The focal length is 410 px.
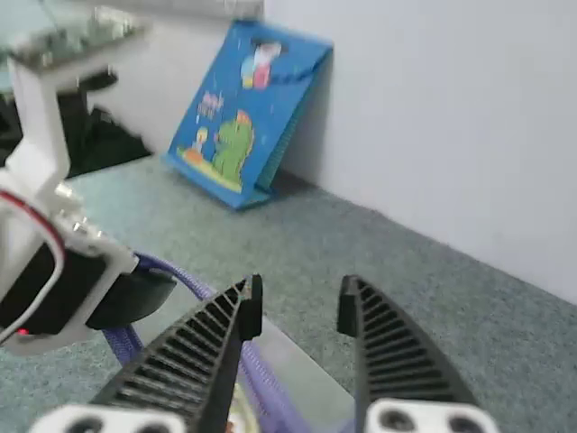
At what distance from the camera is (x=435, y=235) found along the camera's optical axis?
0.522m

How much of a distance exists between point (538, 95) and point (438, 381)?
0.397m

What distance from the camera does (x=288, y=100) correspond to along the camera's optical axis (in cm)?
56.1

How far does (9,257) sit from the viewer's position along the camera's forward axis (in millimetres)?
154

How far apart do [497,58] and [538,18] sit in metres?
0.048

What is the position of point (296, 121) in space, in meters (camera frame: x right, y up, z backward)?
(-0.002, 0.132, -0.562)

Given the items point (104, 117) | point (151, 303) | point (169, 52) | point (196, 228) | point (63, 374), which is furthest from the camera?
point (104, 117)

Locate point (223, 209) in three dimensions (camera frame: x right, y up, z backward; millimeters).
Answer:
(-104, 10, -568)

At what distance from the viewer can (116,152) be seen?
100.2 cm

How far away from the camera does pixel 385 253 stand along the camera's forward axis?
0.510 metres

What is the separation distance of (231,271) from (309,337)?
4.96 inches

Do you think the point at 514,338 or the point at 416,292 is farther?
the point at 416,292

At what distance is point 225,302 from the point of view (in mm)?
106

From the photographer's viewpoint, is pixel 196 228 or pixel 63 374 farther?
pixel 196 228

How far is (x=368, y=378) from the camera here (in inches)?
3.47

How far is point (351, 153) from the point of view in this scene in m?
0.573

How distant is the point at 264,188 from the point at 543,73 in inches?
14.19

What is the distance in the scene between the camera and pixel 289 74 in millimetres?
568

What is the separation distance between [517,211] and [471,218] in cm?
5.0

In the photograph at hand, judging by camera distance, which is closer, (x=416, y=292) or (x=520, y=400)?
(x=520, y=400)

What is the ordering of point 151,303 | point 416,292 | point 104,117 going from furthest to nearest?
point 104,117 → point 416,292 → point 151,303

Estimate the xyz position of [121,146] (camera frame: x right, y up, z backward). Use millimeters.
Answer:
(-442, 176, -1021)

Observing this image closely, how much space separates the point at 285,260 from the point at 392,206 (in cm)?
17.2
